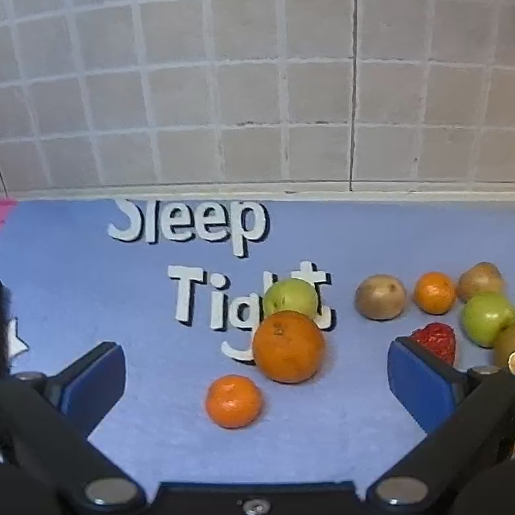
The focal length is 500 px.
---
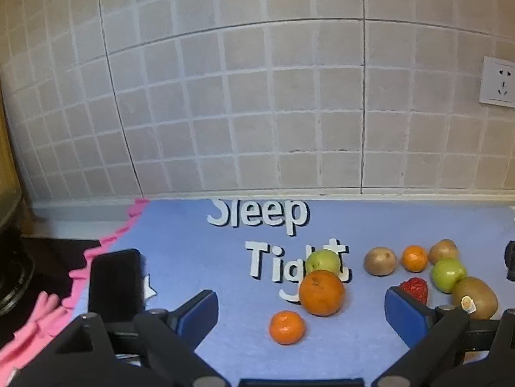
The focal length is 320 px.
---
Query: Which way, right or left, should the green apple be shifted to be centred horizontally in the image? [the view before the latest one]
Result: Left
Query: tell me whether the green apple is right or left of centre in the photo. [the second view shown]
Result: Right
